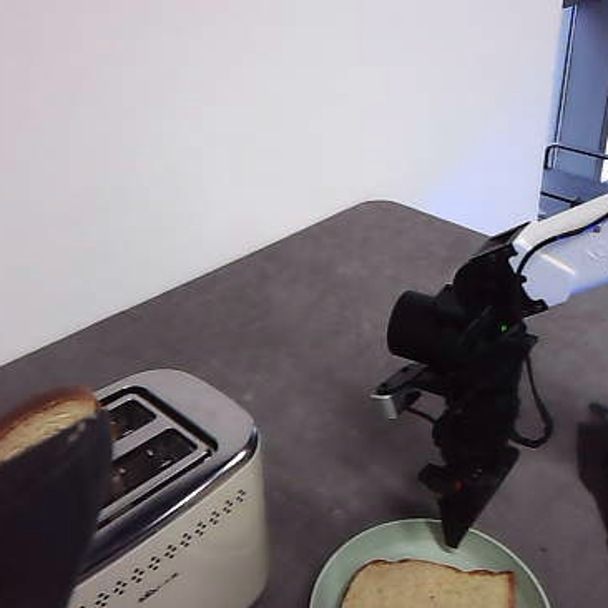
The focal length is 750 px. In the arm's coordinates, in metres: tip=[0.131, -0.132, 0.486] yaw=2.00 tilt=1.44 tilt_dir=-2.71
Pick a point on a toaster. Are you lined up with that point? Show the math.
Toaster: at (155, 545)
Going straight down, the gripper lands: below the picture
Gap right in the picture ≈ -0.024 m
Gap up in the picture ≈ -0.038 m (measured in the arm's xy plane; from this camera angle, the point appears above the landing spot)
Picture right, in the arm's axes = (cos(yaw), sin(yaw)) = (cos(2.00), sin(2.00)) = (-0.416, 0.909)
Picture up, in the arm's axes = (-sin(yaw), cos(yaw)) = (-0.909, -0.416)
Move = gap right × picture right + gap up × picture up = -0.024 × (-0.416, 0.909) + (-0.038) × (-0.909, -0.416) = (0.045, -0.006) m
Goal = tip + move = (0.131, -0.132) + (0.045, -0.006) = (0.176, -0.138) m
Distance to move = √(0.045² + (-0.006)²) = 0.045 m
Lined up (within 0.02 m)? 0.045 ≥ 0.02, so no
